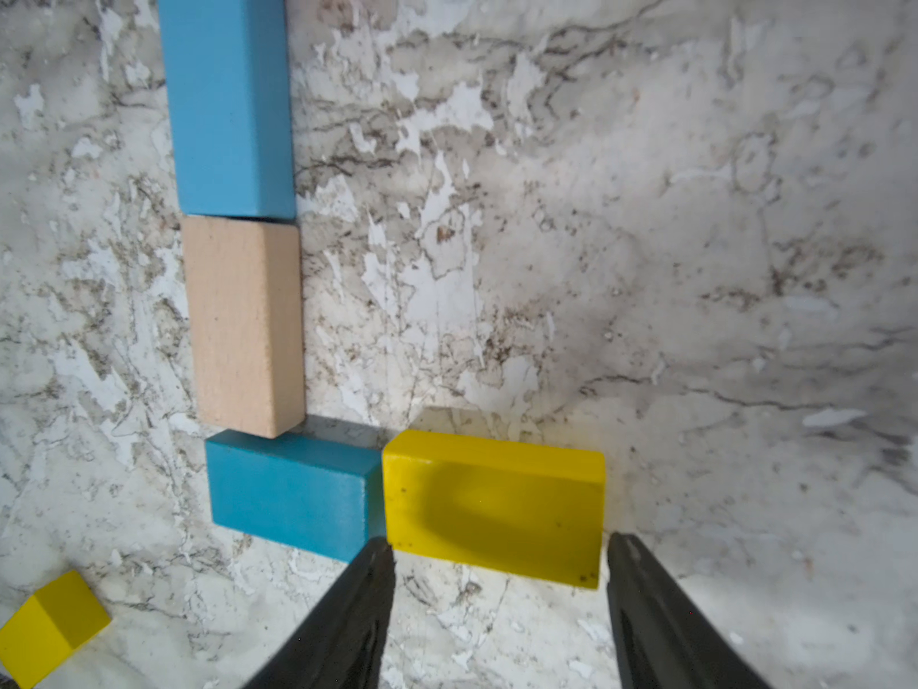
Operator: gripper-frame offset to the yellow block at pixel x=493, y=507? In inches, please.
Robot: left 0.0; up 0.5; forward 0.2
